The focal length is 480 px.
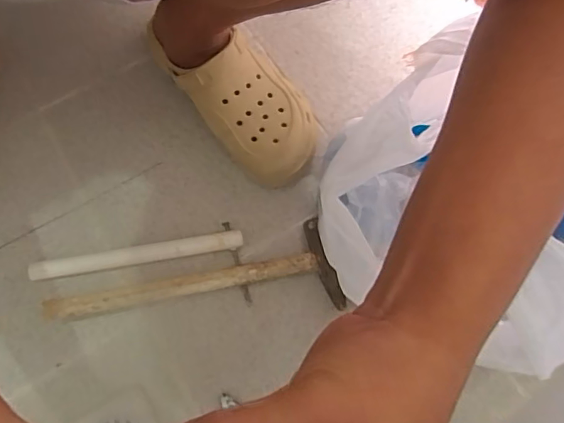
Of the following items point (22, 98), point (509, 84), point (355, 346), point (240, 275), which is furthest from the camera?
point (22, 98)

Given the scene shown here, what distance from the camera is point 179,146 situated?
0.583 metres

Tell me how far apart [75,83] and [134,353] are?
0.352 meters

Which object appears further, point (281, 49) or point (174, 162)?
point (281, 49)

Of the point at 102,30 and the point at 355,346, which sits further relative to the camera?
the point at 102,30

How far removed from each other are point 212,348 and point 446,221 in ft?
1.203

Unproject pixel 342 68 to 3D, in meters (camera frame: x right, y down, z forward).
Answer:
(0.079, -0.191, 0.632)

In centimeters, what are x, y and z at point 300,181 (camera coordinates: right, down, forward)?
(2.1, -3.8, 59.3)

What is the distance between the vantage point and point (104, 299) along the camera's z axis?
0.494 metres

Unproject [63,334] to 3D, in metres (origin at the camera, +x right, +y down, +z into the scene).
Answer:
(-0.239, 0.133, 0.514)

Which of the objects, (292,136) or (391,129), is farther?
(292,136)

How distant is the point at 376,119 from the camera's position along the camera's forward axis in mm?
393

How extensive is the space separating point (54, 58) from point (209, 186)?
28.3 cm

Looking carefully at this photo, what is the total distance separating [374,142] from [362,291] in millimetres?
118

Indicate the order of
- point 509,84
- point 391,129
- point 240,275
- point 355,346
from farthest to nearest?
1. point 240,275
2. point 391,129
3. point 509,84
4. point 355,346

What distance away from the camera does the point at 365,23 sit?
66.0cm

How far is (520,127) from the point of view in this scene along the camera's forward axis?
23.4 centimetres

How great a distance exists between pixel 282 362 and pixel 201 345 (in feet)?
0.291

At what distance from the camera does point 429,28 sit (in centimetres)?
65.8

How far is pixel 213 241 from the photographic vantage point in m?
0.539

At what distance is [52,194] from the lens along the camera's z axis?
556mm

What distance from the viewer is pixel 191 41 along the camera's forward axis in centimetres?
49.5

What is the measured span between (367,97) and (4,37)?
0.495 meters
